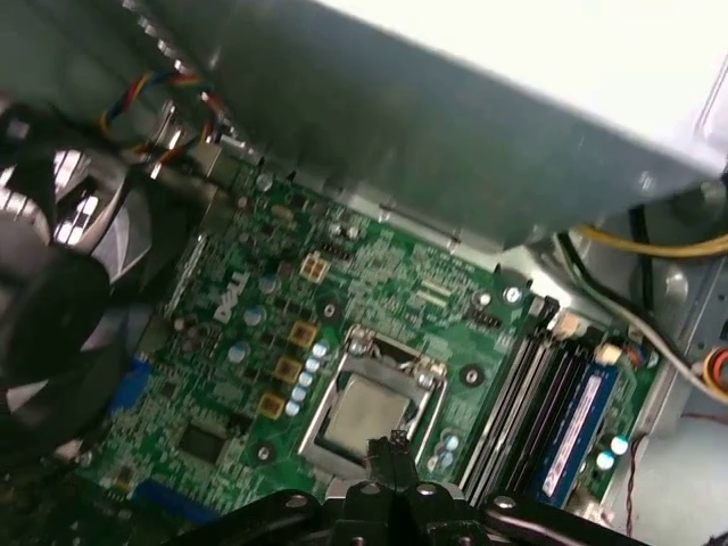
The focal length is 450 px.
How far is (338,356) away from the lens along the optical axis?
21.5cm

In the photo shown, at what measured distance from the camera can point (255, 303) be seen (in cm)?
22.1

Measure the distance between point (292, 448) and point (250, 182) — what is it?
0.13 m

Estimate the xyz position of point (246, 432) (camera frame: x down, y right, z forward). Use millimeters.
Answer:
(74, -57, 216)

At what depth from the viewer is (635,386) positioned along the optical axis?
0.708ft

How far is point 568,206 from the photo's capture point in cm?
12.2

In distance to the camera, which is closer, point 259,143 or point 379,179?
point 379,179

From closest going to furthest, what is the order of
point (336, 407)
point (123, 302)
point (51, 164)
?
point (51, 164), point (123, 302), point (336, 407)

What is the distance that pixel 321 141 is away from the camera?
0.17 m

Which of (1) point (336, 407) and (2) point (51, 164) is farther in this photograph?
(1) point (336, 407)

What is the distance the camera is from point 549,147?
0.312 ft

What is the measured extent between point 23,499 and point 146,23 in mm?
179

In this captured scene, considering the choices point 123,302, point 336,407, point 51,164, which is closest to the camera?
point 51,164

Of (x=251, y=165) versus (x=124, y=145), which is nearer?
(x=124, y=145)

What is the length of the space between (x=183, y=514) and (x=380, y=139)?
187 millimetres

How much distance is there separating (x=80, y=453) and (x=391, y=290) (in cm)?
16.0

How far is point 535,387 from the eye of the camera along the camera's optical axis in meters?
0.21

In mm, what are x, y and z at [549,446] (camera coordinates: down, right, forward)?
(78, 86, 206)

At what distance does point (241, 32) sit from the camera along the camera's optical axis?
0.353ft

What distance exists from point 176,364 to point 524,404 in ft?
0.55

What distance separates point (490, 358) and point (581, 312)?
2.09 inches

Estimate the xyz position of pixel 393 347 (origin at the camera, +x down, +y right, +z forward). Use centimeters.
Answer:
(3.3, 1.4, 21.7)

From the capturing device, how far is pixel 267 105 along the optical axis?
0.15m
